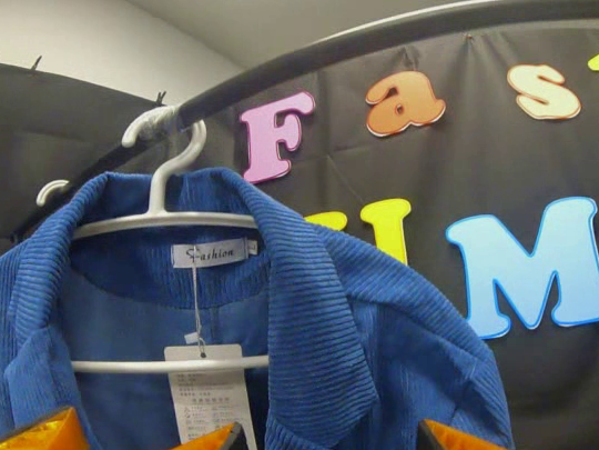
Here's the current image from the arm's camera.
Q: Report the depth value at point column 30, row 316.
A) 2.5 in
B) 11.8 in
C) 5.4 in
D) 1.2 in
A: C
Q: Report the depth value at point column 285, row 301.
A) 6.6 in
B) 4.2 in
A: A
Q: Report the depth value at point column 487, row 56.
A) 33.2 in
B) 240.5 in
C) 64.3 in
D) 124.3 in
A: A
